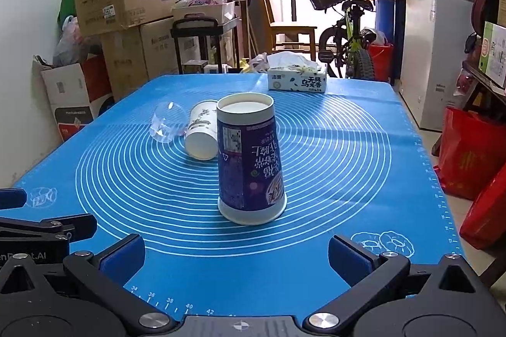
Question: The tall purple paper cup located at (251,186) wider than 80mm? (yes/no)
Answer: No

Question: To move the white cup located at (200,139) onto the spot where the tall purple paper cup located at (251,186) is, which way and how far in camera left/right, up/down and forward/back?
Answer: Right: 68mm; down: 59mm; back: 112mm

